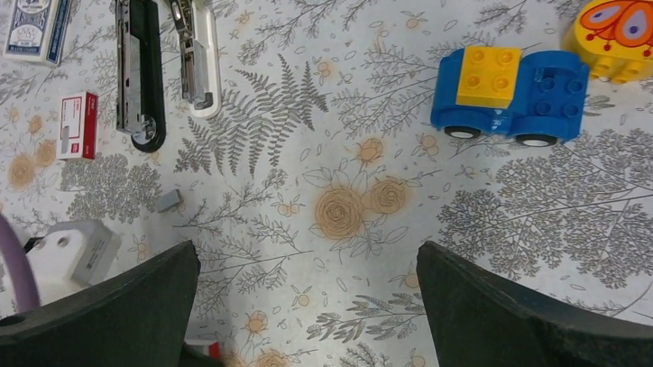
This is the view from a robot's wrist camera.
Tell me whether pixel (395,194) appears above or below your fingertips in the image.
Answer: above
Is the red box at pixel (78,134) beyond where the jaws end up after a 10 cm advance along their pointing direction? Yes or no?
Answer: yes
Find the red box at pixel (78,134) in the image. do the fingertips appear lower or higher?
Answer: lower
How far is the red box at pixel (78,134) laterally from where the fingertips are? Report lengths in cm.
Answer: left: 23.1
